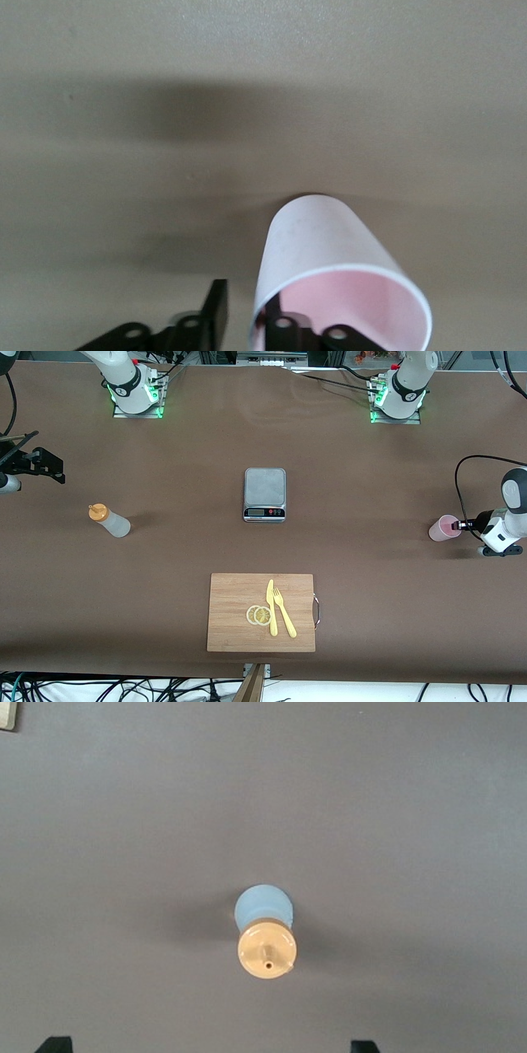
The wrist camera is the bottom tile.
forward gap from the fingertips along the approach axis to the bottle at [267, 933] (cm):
25.9
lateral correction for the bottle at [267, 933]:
right
